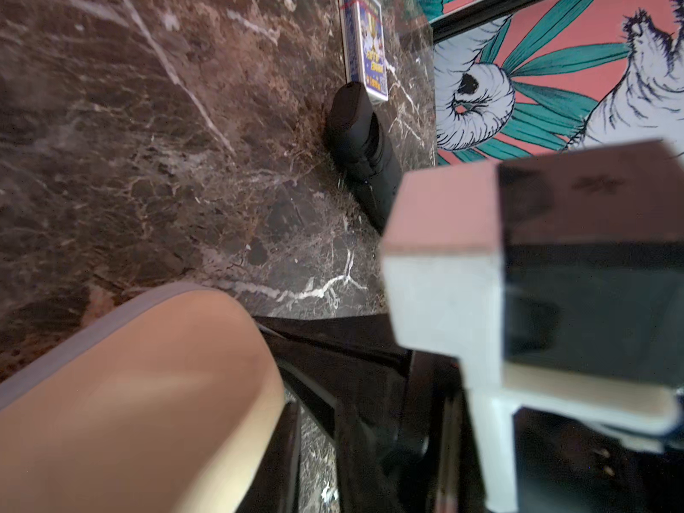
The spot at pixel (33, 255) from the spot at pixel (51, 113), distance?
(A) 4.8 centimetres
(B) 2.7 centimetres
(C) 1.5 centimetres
A
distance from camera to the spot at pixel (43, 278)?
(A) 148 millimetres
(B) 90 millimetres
B
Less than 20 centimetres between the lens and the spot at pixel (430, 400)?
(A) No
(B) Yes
B
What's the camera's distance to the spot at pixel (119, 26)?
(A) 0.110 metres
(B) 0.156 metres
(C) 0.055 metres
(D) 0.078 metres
A
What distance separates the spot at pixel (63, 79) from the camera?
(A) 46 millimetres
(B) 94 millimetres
B
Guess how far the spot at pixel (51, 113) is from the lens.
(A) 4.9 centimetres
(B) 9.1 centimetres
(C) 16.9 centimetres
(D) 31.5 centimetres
B
